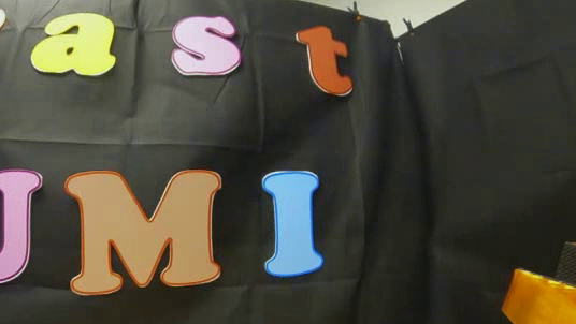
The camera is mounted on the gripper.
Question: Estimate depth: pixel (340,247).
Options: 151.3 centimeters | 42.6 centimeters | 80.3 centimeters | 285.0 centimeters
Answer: 80.3 centimeters

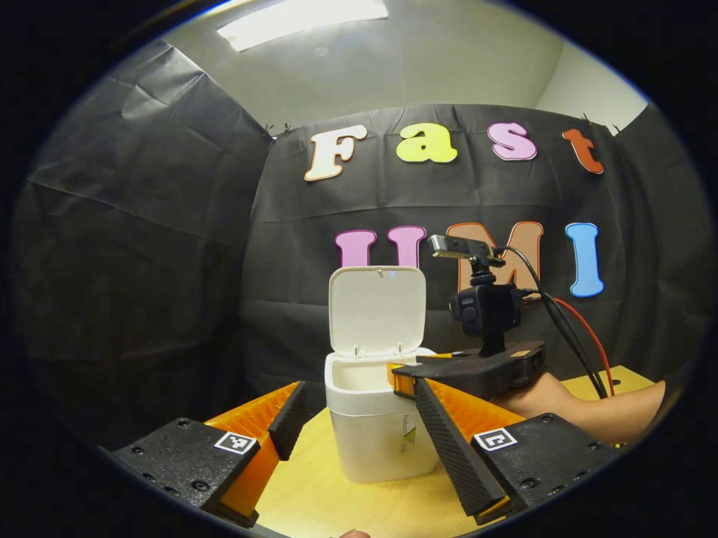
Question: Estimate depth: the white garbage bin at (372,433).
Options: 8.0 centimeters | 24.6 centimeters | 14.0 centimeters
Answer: 24.6 centimeters

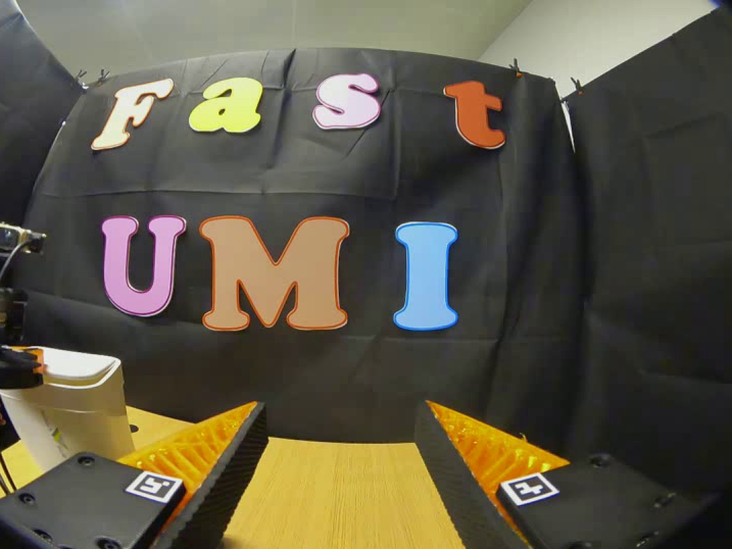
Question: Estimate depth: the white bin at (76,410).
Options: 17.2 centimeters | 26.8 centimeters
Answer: 26.8 centimeters

